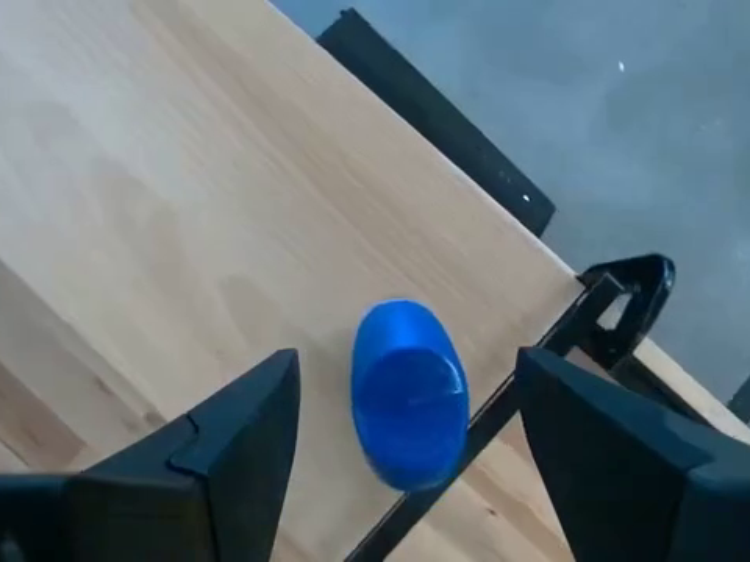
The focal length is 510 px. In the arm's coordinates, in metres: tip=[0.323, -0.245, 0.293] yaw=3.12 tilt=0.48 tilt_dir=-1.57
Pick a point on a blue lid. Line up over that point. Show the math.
Blue lid: at (408, 377)
Where the gripper would land: (401, 360)
Error right in the image ≈ 0.002 m
Error up in the image ≈ -0.006 m
Image right, in the arm's axes = (cos(yaw), sin(yaw)) = (cos(3.12), sin(3.12)) = (-1.000, 0.022)
Image up, in the arm's axes = (-sin(yaw), cos(yaw)) = (-0.022, -1.000)
Move = error right × image right + error up × image up = 0.002 × (-1.000, 0.022) + (-0.006) × (-0.022, -1.000) = (-0.002, 0.006) m
Target = tip + move = (0.323, -0.245) + (-0.002, 0.006) = (0.321, -0.239) m
Length of the move = √((-0.002)² + 0.006²) = 0.006 m
Lined up before the move (within 0.02 m)? 0.006 < 0.02, so yes
